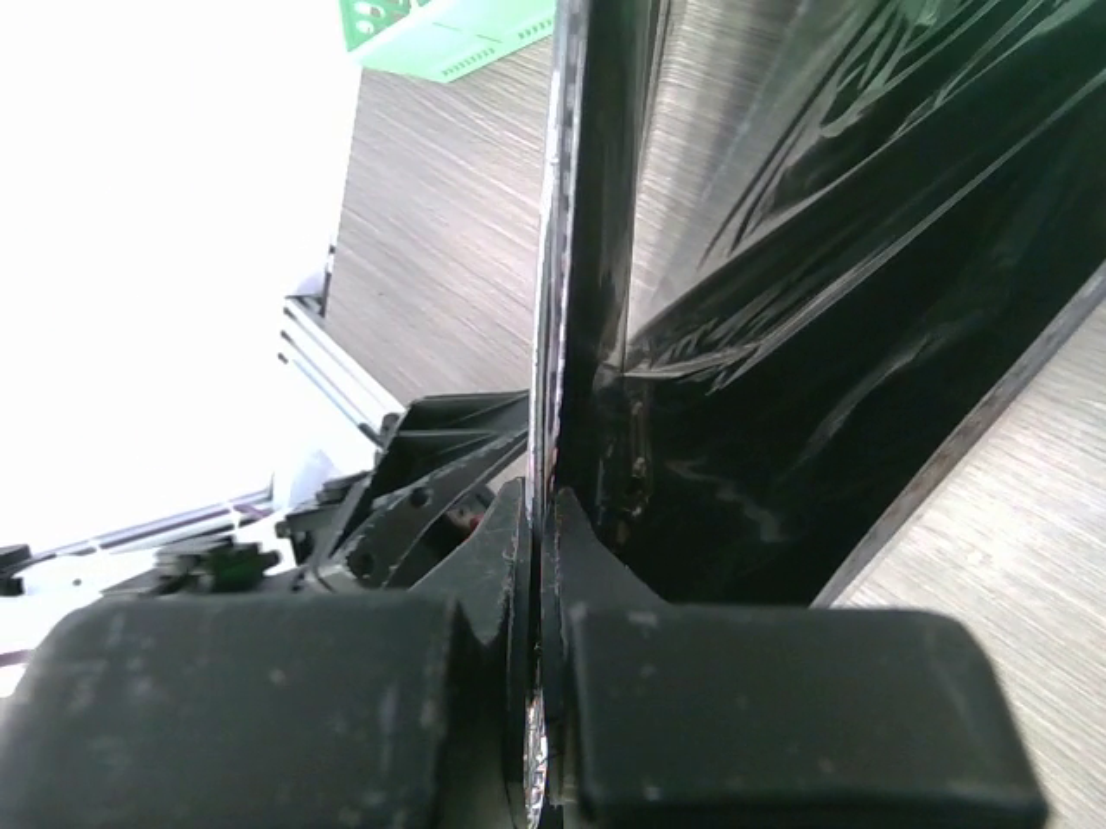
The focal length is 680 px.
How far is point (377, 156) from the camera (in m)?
0.592
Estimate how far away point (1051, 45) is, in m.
0.276
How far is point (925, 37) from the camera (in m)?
0.305
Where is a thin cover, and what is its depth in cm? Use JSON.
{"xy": [916, 225], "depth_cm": 32.3}
